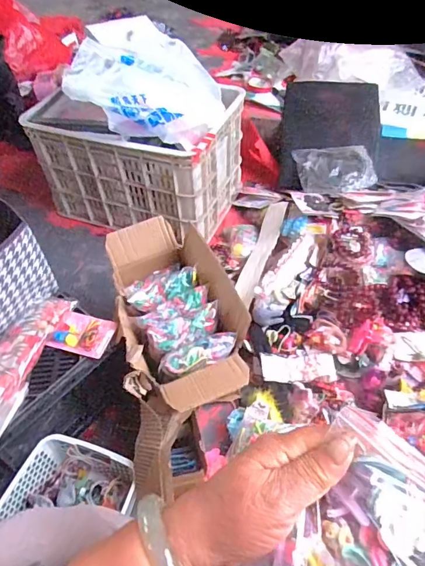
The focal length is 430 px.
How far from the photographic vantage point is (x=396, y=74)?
1.385 m

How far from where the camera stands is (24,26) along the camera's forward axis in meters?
1.372

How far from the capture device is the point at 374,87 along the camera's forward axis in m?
1.323

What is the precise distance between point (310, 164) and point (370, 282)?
45.2 centimetres

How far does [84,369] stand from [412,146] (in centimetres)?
107.5

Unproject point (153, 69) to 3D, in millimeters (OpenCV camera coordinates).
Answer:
(-141, -511, 1036)

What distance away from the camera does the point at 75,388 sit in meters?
0.752

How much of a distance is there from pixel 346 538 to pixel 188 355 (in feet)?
1.625

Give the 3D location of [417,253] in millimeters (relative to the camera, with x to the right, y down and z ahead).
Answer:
(455, -65, 963)

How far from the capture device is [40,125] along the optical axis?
1086mm

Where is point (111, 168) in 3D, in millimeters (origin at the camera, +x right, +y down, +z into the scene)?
(-259, -293, 1108)

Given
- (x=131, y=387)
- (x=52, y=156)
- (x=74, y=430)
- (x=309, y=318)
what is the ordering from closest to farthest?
(x=131, y=387) → (x=74, y=430) → (x=309, y=318) → (x=52, y=156)

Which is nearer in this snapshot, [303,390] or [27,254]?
[27,254]

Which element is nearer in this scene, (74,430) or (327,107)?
(74,430)

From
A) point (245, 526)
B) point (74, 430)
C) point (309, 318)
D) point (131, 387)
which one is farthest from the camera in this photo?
point (309, 318)

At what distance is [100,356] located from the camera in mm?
761

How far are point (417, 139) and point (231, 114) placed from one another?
1.770 ft

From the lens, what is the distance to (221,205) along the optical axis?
48.76 inches

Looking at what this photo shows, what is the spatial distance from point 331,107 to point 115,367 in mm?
1023

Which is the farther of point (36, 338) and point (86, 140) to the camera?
point (86, 140)

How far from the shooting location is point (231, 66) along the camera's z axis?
1.542m

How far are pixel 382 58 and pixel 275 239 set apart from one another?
0.772 meters

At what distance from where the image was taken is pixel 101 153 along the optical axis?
3.555ft
